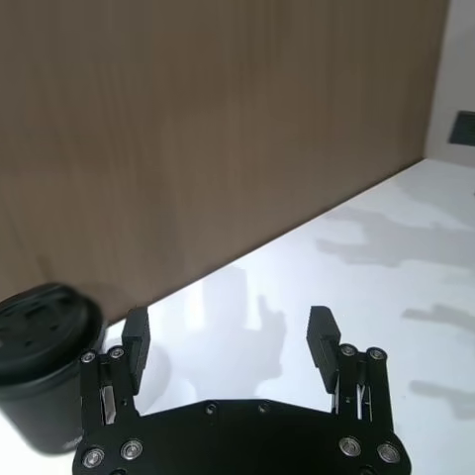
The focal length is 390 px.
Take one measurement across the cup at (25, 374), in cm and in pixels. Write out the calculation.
Physical span ≈ 9.2 cm
Edges: (13, 425), (47, 284)
Apparent span = √((47 - 13)² + (425 - 284)²) = 145 px
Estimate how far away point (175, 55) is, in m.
0.344
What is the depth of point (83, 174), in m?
0.329
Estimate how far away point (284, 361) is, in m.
0.349
